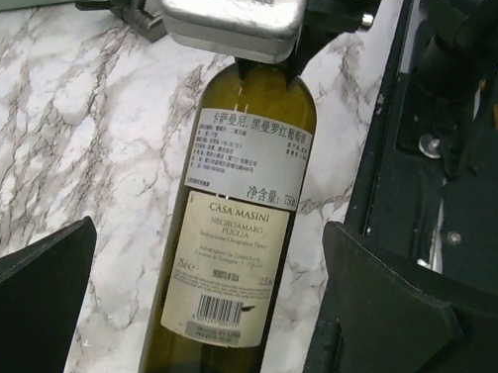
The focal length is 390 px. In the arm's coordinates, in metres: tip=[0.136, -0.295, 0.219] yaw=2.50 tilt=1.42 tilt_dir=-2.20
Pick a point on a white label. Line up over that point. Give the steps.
White label: at (230, 240)
Going straight down, the gripper lands at: (223, 283)
Offset right in the image ≈ 0.004 m
Offset up in the image ≈ 0.019 m
Image right, in the arm's axes = (cos(yaw), sin(yaw)) = (cos(2.50), sin(2.50)) = (-0.801, 0.598)
Image up, in the arm's axes = (-sin(yaw), cos(yaw)) = (-0.598, -0.801)
Move = offset right × image right + offset up × image up = 0.004 × (-0.801, 0.598) + 0.019 × (-0.598, -0.801) = (-0.015, -0.013) m
Goal = tip + move = (0.136, -0.295) + (-0.015, -0.013) = (0.121, -0.308) m
Distance to move = √((-0.015)² + (-0.013)²) = 0.01985 m
Lined up already (within 0.02 m)? 0.01985 < 0.02, so yes
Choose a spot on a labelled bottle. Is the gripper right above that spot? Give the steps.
Labelled bottle: at (254, 122)
Going straight down, the gripper lands at: (223, 283)
Offset right in the image ≈ 0.021 m
Offset up in the image ≈ 0.074 m
Image right, in the arm's axes = (cos(yaw), sin(yaw)) = (cos(2.50), sin(2.50)) = (-0.801, 0.598)
Image up, in the arm's axes = (-sin(yaw), cos(yaw)) = (-0.598, -0.801)
Move = offset right × image right + offset up × image up = 0.021 × (-0.801, 0.598) + 0.074 × (-0.598, -0.801) = (-0.061, -0.047) m
Goal = tip + move = (0.136, -0.295) + (-0.061, -0.047) = (0.075, -0.342) m
Distance to move = √((-0.061)² + (-0.047)²) = 0.077 m
Lined up (within 0.02 m)? 0.077 ≥ 0.02, so no
